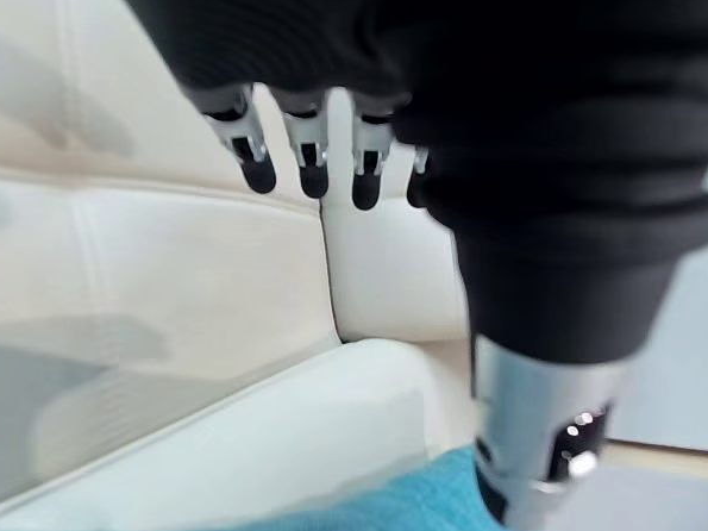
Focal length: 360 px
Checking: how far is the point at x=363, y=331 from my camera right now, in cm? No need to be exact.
Estimated at 52cm.
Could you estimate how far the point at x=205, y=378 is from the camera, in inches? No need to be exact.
Somewhere near 12in.
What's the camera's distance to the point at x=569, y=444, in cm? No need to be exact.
7cm from the camera.
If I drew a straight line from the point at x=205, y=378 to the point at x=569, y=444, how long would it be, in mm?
Straight line: 304mm.
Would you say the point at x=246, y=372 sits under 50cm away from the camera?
Yes.
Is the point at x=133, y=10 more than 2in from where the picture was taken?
Yes.
